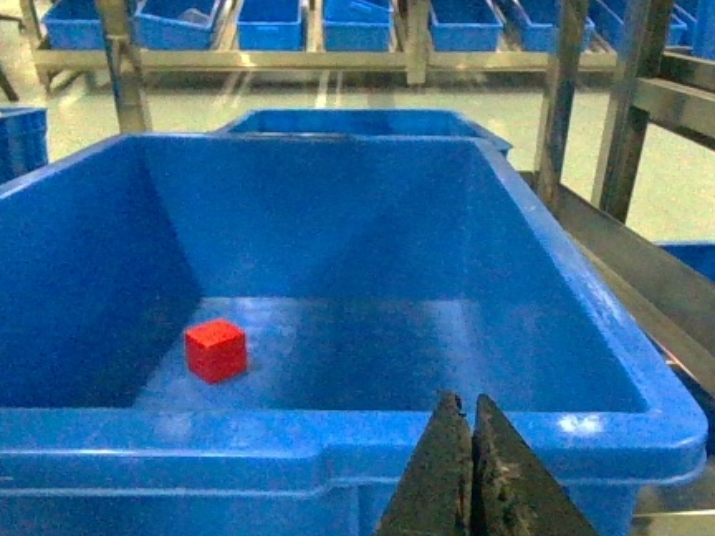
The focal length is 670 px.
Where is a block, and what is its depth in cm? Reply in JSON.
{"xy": [214, 351], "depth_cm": 51.8}
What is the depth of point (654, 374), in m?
0.23
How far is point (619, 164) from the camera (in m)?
1.04
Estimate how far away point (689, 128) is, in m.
0.89
